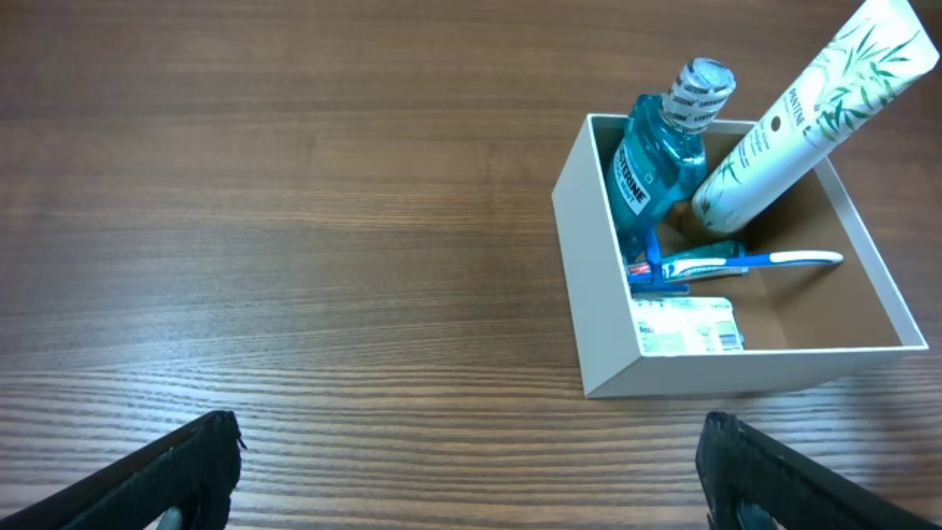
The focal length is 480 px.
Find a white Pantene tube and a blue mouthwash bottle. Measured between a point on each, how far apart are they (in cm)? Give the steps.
White Pantene tube: pixel (877, 56), depth: about 26.7 cm
Blue mouthwash bottle: pixel (655, 174), depth: about 31.2 cm
Difference across the image: about 12.4 cm
Depth difference = 31.2 - 26.7 = 4.5 cm
Straight-line distance = sqrt(difference across the image^2 + depth difference^2) = sqrt(12.4^2 + 4.5^2) = 13.2 cm
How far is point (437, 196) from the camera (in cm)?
42.5
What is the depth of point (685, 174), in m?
0.30
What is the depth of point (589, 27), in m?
0.56
